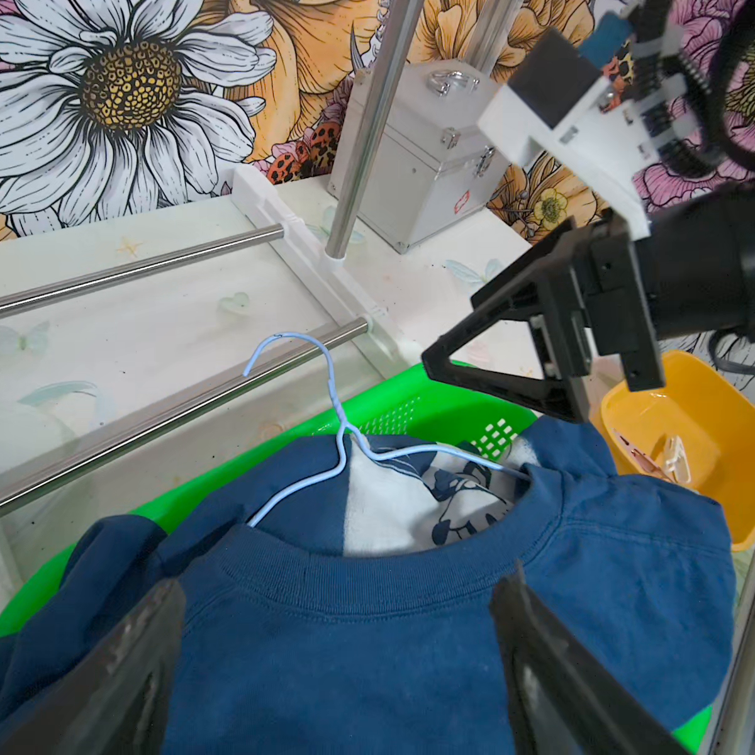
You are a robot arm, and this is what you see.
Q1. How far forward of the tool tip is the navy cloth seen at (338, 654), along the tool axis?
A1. The navy cloth seen at (338, 654) is 5.1 cm ahead.

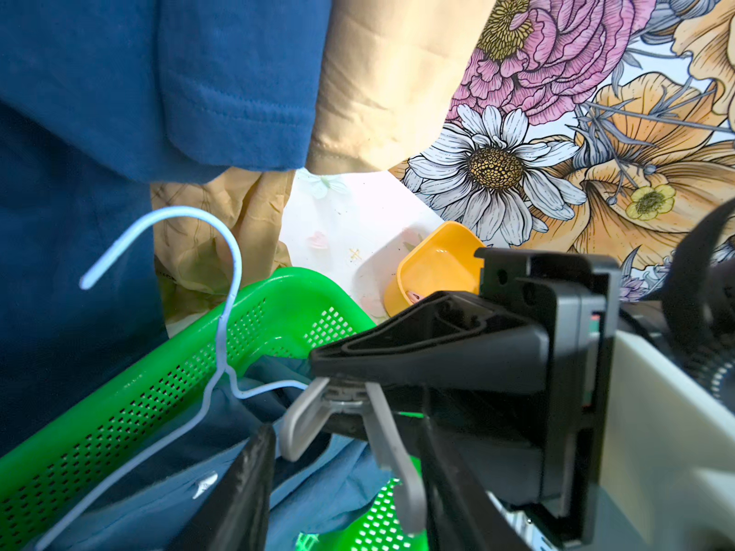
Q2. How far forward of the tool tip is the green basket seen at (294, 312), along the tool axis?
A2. The green basket seen at (294, 312) is 24.0 cm ahead.

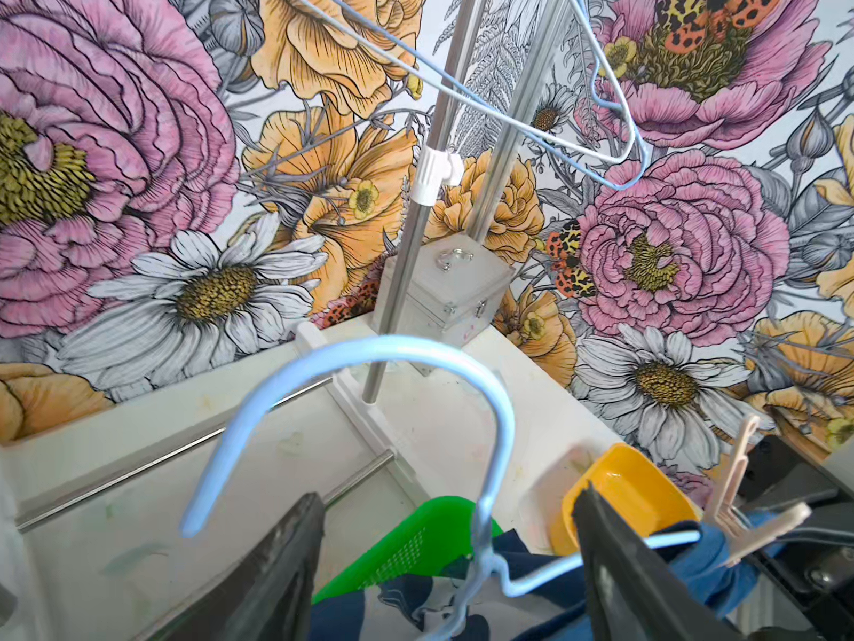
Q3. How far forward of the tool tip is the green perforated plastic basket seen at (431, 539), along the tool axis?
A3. The green perforated plastic basket seen at (431, 539) is 20.7 cm ahead.

